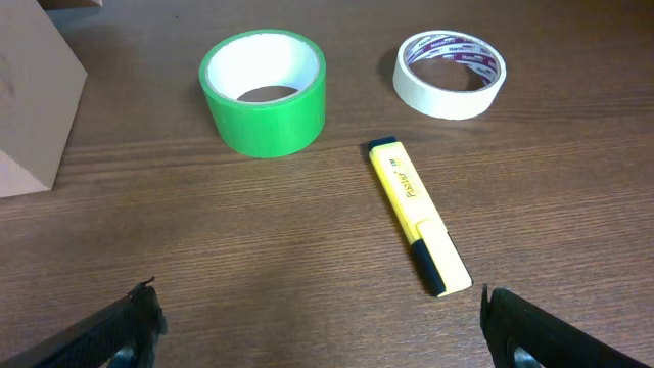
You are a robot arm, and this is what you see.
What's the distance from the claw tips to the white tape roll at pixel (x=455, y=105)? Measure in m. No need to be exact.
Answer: Approx. 0.22 metres
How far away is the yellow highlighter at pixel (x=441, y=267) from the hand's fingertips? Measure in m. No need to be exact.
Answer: Approx. 0.12 metres
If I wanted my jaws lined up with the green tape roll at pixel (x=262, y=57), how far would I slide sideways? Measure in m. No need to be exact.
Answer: Left: 0.05 metres
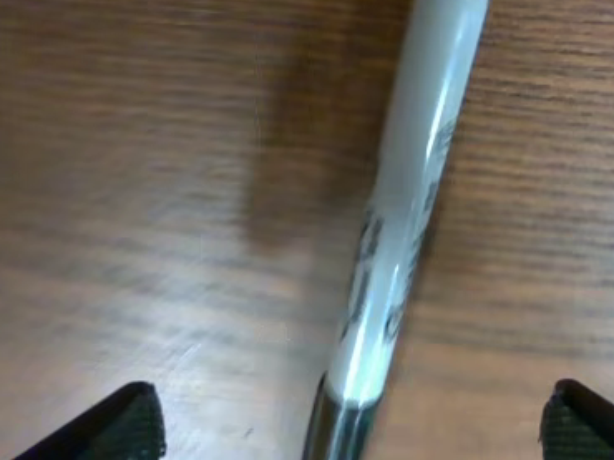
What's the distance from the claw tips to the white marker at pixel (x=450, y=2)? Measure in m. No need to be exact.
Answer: Approx. 0.07 metres
